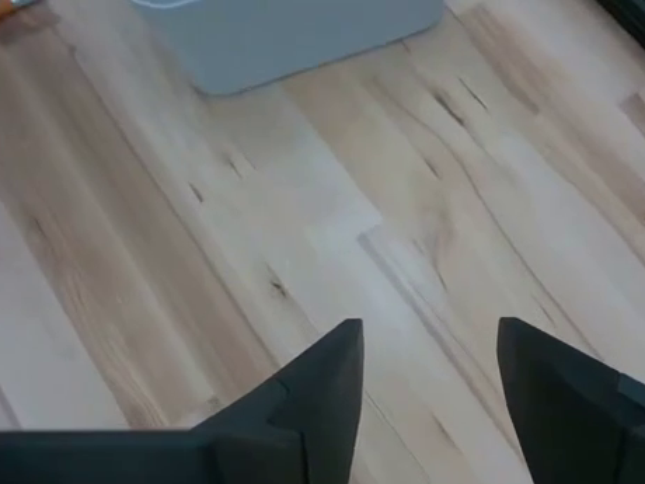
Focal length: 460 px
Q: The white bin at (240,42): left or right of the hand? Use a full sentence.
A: In this image, the white bin at (240,42) sits on the gripper's left.
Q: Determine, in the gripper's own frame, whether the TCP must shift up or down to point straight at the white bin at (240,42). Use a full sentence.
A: To aim directly at the white bin at (240,42), the end effector must shift, in its own frame, up.
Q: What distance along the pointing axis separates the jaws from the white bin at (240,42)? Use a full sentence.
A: In the pointing direction, the distance still to close between the jaws and the white bin at (240,42) is 177 mm.
